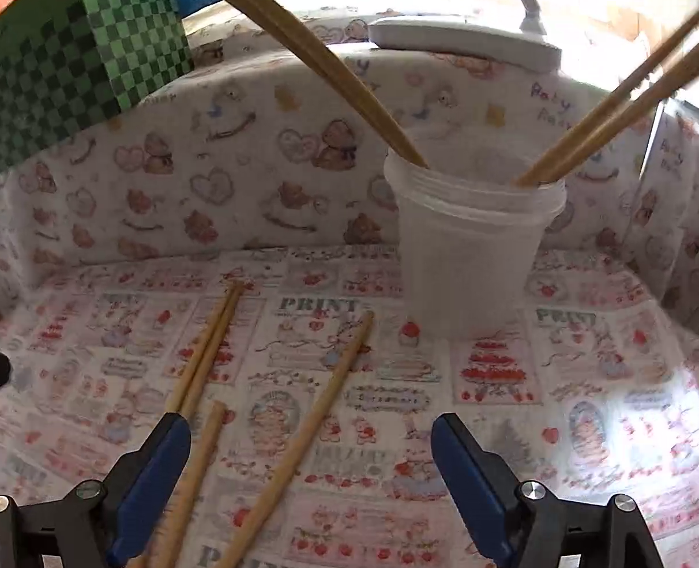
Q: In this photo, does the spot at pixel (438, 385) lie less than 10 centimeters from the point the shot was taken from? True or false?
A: false
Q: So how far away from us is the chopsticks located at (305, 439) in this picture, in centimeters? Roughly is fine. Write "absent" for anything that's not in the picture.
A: 16
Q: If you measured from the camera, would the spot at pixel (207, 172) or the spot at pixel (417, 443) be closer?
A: spot at pixel (417, 443)
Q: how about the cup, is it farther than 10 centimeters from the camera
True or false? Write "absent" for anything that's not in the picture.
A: true
